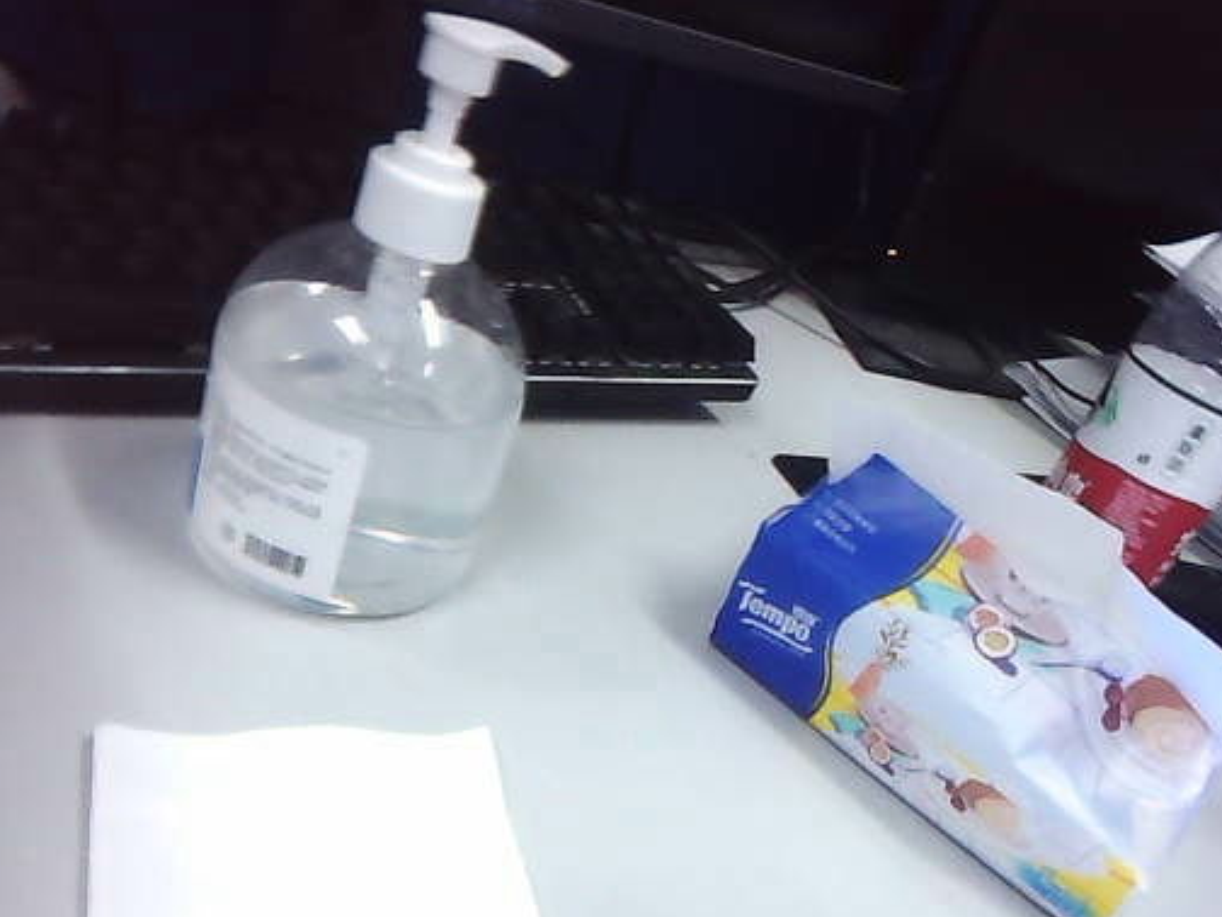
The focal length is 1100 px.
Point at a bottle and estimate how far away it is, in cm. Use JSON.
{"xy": [364, 384], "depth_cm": 28.8}
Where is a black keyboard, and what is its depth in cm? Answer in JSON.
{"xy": [107, 238], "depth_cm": 37.1}
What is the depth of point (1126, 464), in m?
0.420
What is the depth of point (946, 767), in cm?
34.1
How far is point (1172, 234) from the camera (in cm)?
75.7
